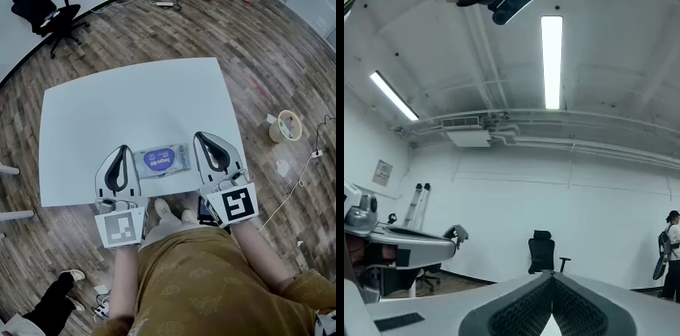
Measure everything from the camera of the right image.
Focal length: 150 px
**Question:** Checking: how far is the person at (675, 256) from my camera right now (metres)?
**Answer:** ~0.978 m

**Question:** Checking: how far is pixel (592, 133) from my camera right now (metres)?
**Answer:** ~2.776 m

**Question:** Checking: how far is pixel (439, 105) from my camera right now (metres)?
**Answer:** ~3.169 m

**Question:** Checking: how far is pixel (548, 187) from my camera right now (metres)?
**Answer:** ~2.650 m

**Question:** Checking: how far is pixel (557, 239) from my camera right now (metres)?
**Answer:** ~2.193 m

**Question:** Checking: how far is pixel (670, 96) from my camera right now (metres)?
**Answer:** ~1.676 m

